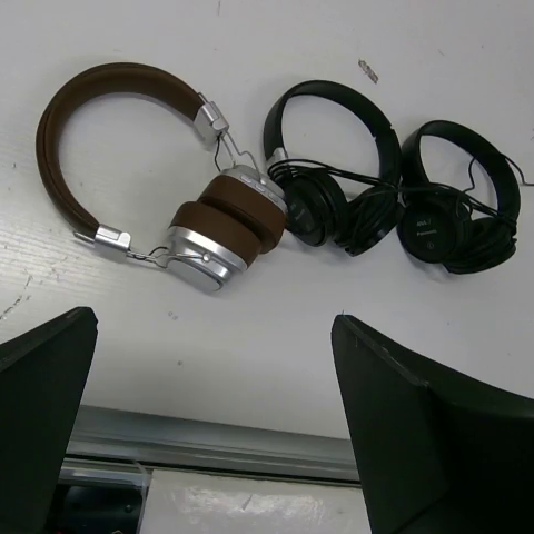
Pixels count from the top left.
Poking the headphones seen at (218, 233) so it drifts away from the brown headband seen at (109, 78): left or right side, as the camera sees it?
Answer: Left
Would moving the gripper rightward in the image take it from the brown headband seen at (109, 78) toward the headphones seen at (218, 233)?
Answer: Yes
